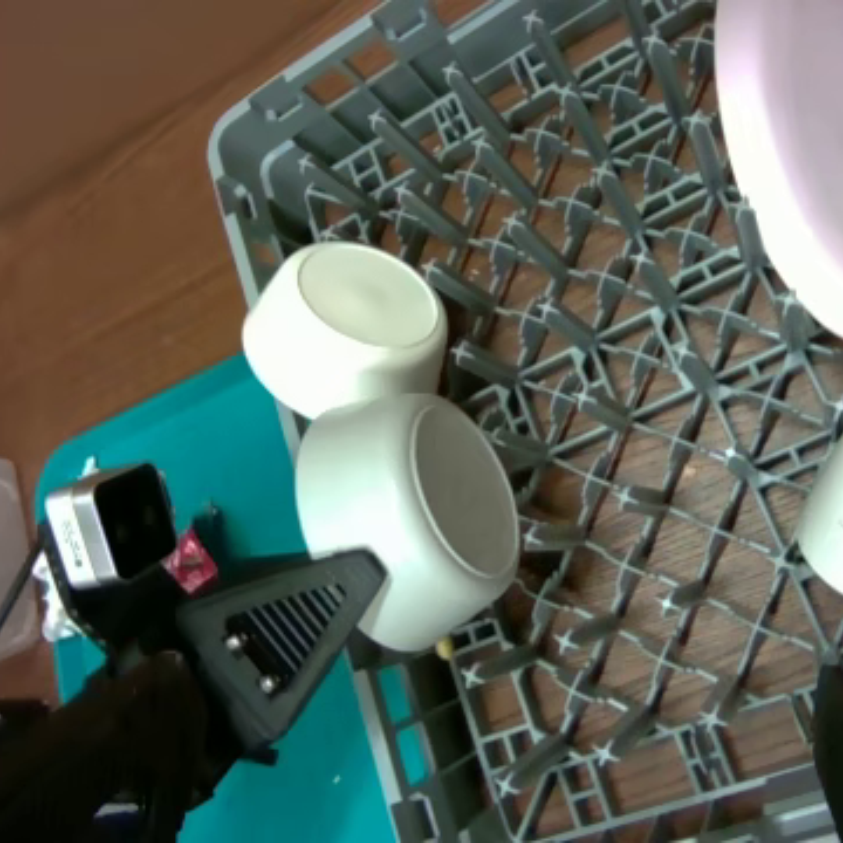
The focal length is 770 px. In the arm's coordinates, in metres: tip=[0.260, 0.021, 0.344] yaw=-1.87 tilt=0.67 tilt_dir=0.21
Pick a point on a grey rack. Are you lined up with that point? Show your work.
Grey rack: pixel (602, 221)
Where the gripper would land if lowered vertically: (735, 571)
Gap right in the picture: about -0.071 m
Gap up in the picture: about 0.207 m
Picture right, in the arm's axes = (cos(yaw), sin(yaw)) = (cos(-1.87), sin(-1.87)) = (-0.295, -0.956)
Picture up, in the arm's axes = (-sin(yaw), cos(yaw)) = (0.956, -0.295)
Move = gap right * picture right + gap up * picture up = -0.071 * (-0.295, -0.956) + 0.207 * (0.956, -0.295) = (0.219, 0.007) m
Target = tip + move = (0.260, 0.021) + (0.219, 0.007) = (0.479, 0.028) m
Distance to move = sqrt(0.219^2 + 0.007^2) = 0.219 m
Lined up (within 0.02 m)? 0.219 >= 0.02, so no
